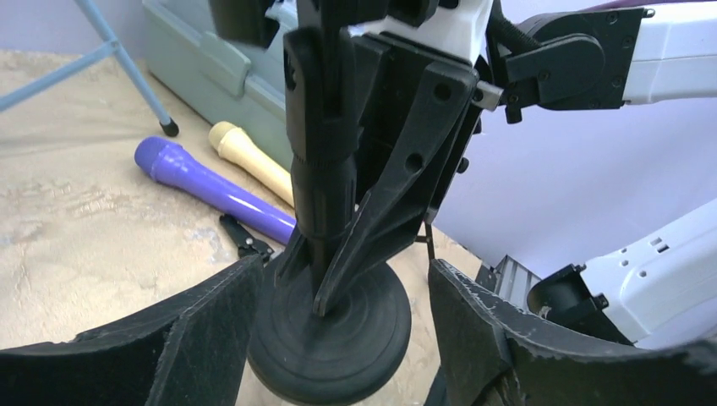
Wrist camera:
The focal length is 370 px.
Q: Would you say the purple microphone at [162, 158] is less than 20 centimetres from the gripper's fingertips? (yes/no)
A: no
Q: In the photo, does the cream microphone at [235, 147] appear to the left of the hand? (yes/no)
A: yes
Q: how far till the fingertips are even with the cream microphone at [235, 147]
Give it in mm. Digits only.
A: 311
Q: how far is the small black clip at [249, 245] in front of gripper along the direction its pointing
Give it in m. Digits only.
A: 0.152
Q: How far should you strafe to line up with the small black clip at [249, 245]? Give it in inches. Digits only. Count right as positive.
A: -4.6
